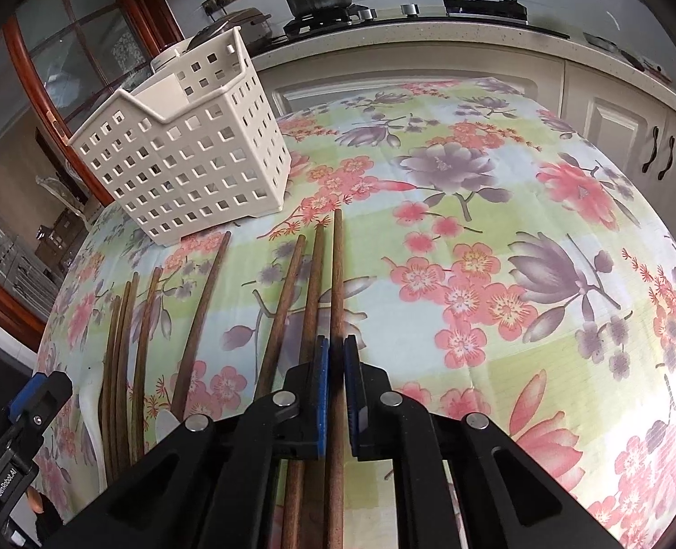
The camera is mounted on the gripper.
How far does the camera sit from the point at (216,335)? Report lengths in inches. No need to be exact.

Depth: 6 inches.

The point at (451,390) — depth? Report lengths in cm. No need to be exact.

Its depth is about 11 centimetres.

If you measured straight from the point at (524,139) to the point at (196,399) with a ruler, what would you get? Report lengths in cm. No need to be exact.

Roughly 34 centimetres.

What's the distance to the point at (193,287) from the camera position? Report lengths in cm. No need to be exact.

I'd say 19 centimetres.

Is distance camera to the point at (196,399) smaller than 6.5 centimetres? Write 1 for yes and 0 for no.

0

